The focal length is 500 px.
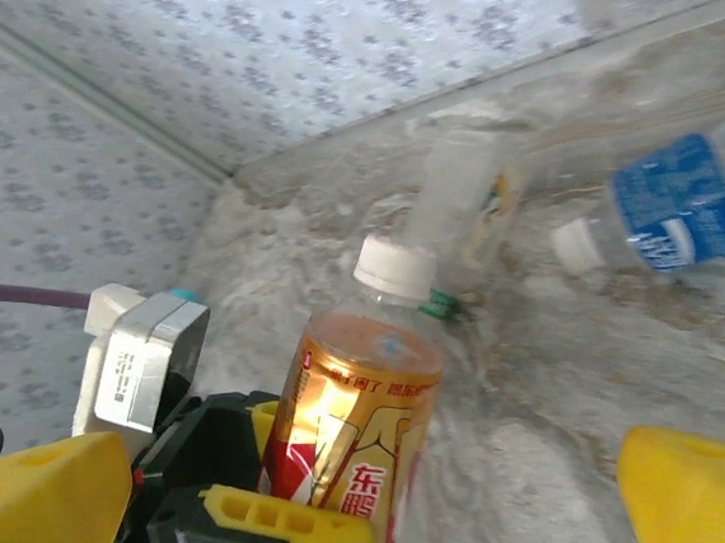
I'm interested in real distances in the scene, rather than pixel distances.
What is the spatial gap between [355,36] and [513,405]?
383 mm

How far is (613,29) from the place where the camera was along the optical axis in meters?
0.398

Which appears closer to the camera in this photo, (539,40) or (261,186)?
(539,40)

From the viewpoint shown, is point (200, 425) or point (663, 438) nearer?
point (663, 438)

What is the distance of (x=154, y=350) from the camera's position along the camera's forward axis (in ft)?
0.574

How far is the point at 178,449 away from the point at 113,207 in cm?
63.2

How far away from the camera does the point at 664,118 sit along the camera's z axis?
0.325m

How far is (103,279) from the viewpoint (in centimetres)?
72.5

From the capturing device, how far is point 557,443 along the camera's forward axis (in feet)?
0.933

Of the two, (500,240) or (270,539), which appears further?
(500,240)

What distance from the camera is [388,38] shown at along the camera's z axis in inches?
19.03

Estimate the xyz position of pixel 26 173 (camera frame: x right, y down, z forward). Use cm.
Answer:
(-44.9, -13.1, 66.1)

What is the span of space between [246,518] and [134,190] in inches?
27.35

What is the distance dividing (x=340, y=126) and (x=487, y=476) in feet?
1.498

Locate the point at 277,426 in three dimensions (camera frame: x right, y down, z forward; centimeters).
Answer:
(-3.4, 6.3, 20.1)

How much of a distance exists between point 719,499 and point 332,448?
5.28 inches

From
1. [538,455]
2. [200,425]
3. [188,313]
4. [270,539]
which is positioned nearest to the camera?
[270,539]

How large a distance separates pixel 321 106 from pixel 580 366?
0.454m

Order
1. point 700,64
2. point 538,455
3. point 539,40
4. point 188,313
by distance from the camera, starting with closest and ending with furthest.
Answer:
point 188,313, point 538,455, point 700,64, point 539,40

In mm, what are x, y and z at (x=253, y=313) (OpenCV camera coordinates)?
(-124, 48, 572)

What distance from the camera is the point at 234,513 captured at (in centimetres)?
17.8

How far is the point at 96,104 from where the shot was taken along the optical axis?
0.715 m

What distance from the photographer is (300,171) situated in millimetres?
646
